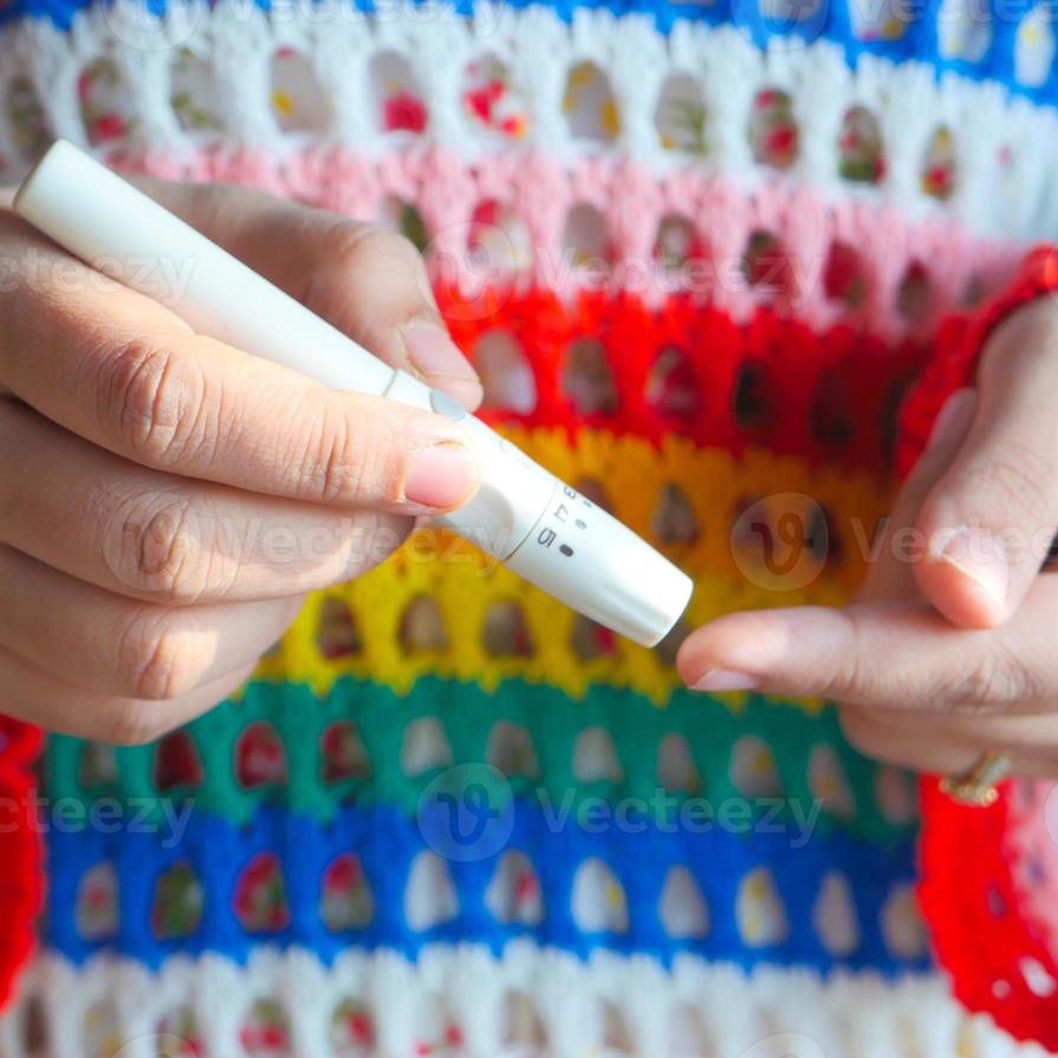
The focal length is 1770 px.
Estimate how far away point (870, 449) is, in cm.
31.3
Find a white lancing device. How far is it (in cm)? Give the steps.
Position in the image: (338, 359)
Endpoints: (37, 167), (677, 621)
Size in pixels = √((677 - 37)² + (621 - 167)²) = 785 px
Real size ≈ 11.0 cm
Depth = focal length · real size / size in pixels = 1770 · 11.0 / 785 = 24.8 cm
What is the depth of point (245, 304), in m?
0.24
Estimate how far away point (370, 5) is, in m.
0.29
